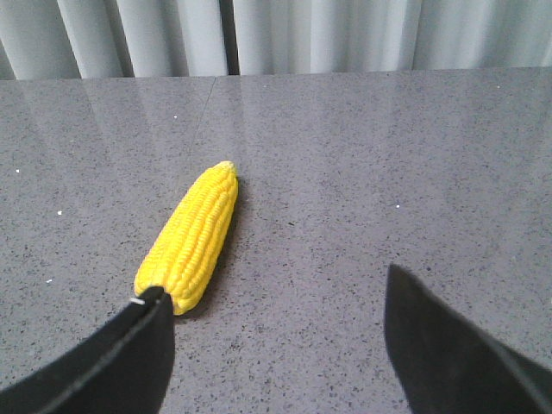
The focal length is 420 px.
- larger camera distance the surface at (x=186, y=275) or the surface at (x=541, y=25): The surface at (x=541, y=25).
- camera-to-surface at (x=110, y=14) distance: 25.8 inches.
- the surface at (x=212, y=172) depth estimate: 15.6 inches.
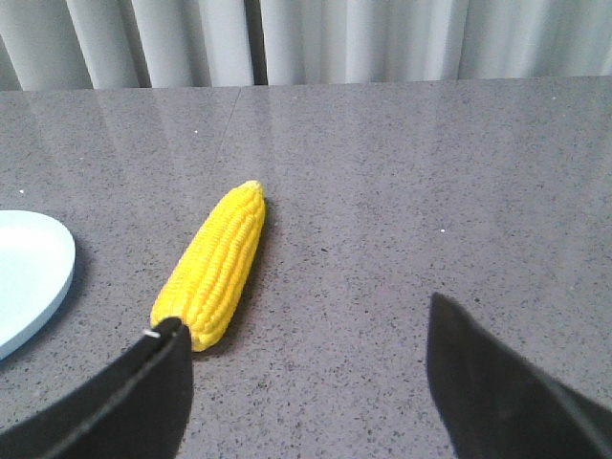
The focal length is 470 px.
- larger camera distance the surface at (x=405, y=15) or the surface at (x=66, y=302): The surface at (x=405, y=15).
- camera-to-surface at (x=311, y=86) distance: 26.5 inches.
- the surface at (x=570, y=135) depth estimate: 20.9 inches.
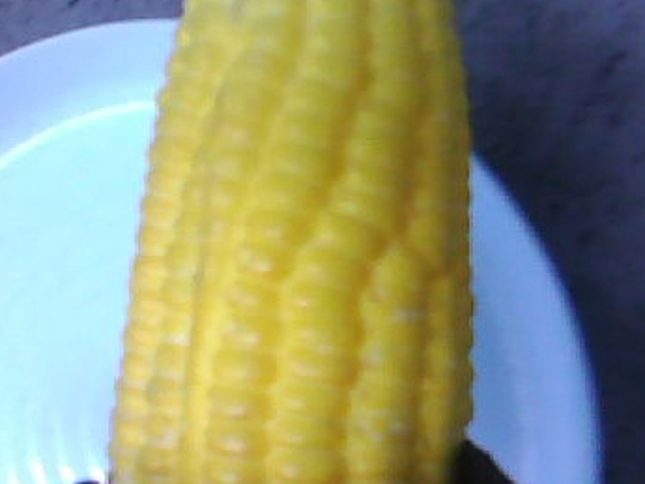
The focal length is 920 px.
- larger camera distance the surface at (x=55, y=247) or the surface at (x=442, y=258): The surface at (x=55, y=247).
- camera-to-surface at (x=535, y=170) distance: 8.4 inches.
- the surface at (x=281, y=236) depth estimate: 4.2 inches.
